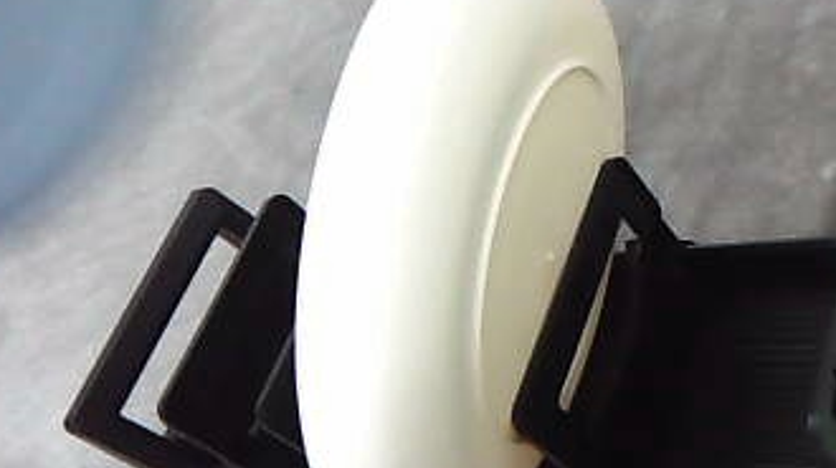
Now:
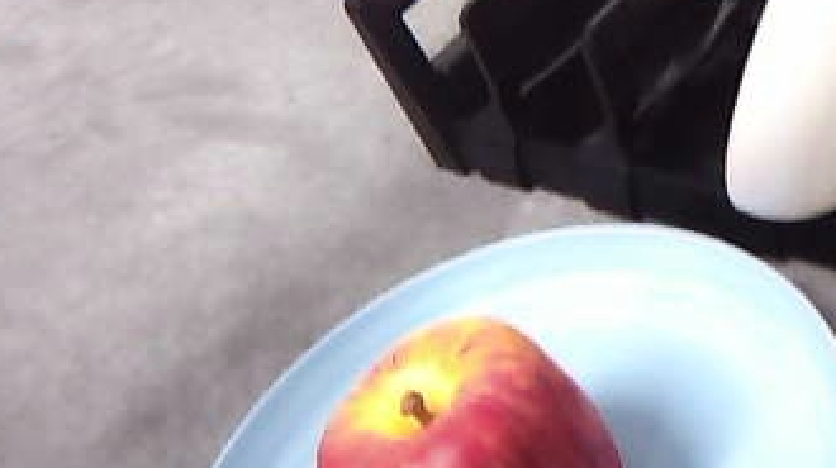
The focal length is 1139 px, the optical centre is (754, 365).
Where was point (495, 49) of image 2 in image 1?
[201, 422]
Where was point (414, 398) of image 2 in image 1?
out of view
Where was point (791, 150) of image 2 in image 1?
out of view
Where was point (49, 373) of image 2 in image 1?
out of view
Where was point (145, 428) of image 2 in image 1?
out of view
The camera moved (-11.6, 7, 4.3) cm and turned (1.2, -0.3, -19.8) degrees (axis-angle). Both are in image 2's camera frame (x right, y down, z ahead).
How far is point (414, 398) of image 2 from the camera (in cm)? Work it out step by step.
Same point in image 1: out of view, so can't triangulate
Depth by eye ≈ 27.6 cm
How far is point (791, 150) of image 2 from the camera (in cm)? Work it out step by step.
Same point in image 1: out of view, so can't triangulate
Depth by eye ≈ 27.4 cm
